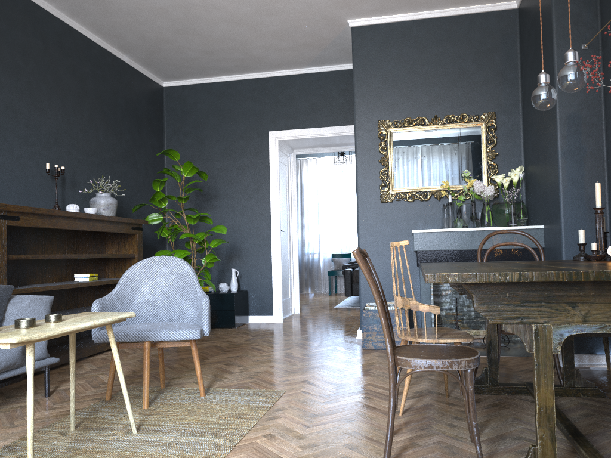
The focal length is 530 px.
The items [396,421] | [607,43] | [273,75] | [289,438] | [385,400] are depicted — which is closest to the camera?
[289,438]

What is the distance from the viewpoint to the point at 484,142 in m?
4.73

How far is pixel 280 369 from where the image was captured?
3.68 metres

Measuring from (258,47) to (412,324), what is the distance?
326cm

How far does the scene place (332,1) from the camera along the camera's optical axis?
4.62 metres

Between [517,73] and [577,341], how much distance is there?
2.46 m

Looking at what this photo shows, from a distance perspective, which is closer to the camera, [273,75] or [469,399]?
[469,399]

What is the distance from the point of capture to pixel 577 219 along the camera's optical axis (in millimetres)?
3569

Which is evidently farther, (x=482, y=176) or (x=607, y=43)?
(x=482, y=176)

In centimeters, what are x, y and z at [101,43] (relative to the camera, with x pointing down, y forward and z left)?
(-194, 531, 205)

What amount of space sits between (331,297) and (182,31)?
577cm

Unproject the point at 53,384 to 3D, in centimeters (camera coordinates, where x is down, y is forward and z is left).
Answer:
(95, 341, 162)

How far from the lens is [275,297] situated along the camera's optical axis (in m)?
6.25

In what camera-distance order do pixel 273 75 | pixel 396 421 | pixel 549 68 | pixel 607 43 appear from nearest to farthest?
pixel 396 421 → pixel 607 43 → pixel 549 68 → pixel 273 75

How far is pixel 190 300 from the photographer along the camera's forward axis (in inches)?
124

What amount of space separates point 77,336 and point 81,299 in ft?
1.10

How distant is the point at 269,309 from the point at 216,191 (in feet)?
5.16

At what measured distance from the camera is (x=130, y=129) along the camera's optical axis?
5828mm

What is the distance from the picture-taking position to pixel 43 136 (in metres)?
4.45

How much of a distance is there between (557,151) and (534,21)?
1.22 meters

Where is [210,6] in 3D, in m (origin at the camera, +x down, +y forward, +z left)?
(-2.03, 4.65, 0.83)

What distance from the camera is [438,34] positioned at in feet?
16.0
